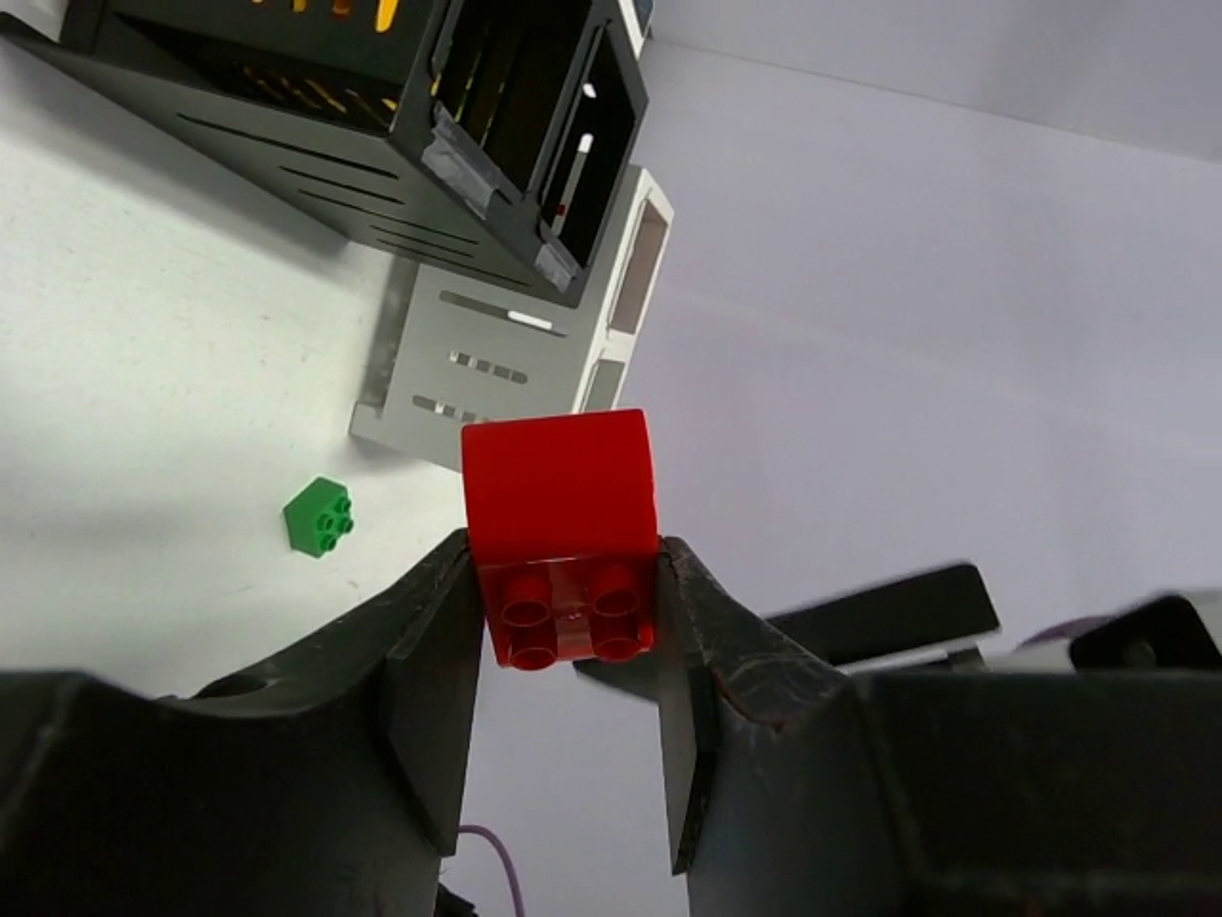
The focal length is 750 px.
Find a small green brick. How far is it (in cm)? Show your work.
Position in the image: (319, 511)
Edge pixels: (291, 545), (347, 490)
Apparent span = √((347 - 291)² + (545 - 490)²) = 78 px
Physical span ≈ 4.4 cm
Distance from the camera = focal length · physical span / apparent span = 750 · 4.4 / 78 = 42.3 cm
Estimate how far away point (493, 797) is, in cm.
80.0
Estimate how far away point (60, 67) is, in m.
0.222
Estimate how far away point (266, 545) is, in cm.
40.5
